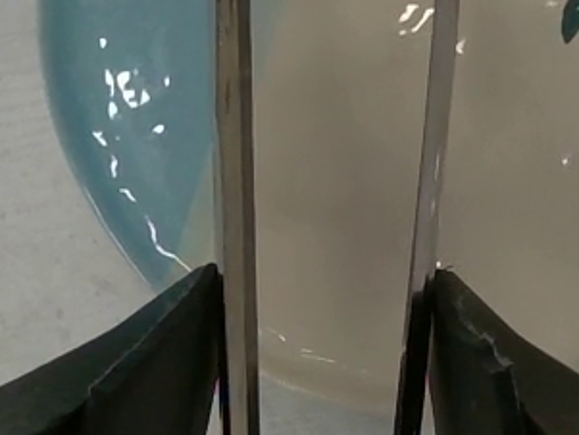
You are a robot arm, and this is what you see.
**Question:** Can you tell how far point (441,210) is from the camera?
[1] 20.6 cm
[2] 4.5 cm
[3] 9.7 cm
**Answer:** 1

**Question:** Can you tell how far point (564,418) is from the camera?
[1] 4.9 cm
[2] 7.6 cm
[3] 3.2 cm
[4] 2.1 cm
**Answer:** 2

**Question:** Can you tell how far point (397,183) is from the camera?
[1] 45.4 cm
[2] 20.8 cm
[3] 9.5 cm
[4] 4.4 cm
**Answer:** 2

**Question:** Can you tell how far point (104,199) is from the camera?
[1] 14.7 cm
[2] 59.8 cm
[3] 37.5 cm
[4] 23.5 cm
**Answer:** 4

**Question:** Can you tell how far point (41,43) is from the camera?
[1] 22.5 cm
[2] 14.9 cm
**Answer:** 1

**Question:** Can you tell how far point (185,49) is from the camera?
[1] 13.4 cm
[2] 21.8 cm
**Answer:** 2

